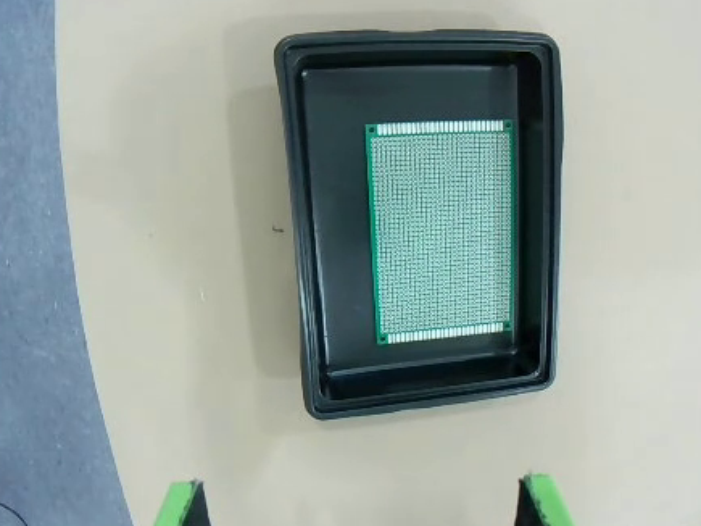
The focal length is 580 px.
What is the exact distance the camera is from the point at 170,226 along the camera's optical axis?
291 mm

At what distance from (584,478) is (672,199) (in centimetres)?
19.9

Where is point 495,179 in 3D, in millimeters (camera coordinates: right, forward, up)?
(77, 304, 45)

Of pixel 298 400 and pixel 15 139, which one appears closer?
pixel 298 400

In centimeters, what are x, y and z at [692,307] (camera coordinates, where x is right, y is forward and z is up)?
(22.9, 34.3, -2.6)

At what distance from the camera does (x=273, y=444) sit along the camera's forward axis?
1.074 ft

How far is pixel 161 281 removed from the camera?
297 mm

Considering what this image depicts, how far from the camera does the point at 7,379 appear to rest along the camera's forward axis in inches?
45.72

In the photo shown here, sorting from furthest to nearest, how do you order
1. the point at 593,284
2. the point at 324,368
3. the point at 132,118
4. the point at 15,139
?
the point at 15,139, the point at 593,284, the point at 324,368, the point at 132,118

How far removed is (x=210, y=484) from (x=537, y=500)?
10.27 inches

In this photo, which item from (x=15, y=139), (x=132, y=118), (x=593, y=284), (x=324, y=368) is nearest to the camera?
(x=132, y=118)

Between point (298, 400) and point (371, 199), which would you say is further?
point (298, 400)

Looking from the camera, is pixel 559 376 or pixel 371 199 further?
pixel 559 376

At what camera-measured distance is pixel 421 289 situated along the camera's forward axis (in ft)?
1.029

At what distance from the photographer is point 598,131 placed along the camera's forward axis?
30.7 centimetres

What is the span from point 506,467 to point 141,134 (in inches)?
11.67

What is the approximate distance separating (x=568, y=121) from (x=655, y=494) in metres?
0.289

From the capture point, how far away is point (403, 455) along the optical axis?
34.0 cm

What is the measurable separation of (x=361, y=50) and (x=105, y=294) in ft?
0.595

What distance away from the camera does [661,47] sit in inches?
11.78

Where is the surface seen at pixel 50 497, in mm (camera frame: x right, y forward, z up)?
(-761, 1243, -574)

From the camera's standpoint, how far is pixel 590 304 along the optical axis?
1.089 feet

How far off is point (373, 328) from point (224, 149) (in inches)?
4.87
